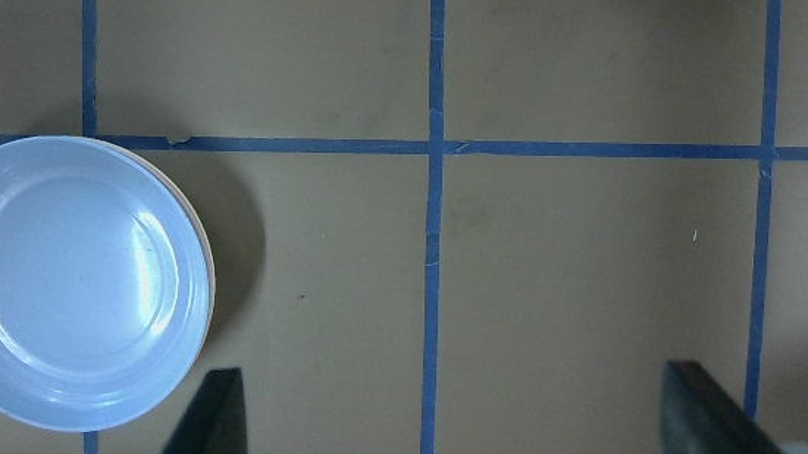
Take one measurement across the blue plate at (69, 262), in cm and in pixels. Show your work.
Actual size ≈ 20.4 cm
Edges: (69, 137), (69, 429)
Size in the image = 429 − 137 = 292 px
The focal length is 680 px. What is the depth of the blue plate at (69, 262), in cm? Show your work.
Distance from the camera = focal length × actual size ÷ size in the image = 680 × 20.4 ÷ 292 = 47.5 cm
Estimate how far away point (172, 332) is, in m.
0.49
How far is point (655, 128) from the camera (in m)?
0.49
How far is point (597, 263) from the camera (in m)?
0.49
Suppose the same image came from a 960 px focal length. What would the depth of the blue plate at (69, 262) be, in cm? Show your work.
Distance from the camera = focal length × actual size ÷ size in the image = 960 × 20.4 ÷ 292 = 67.1 cm
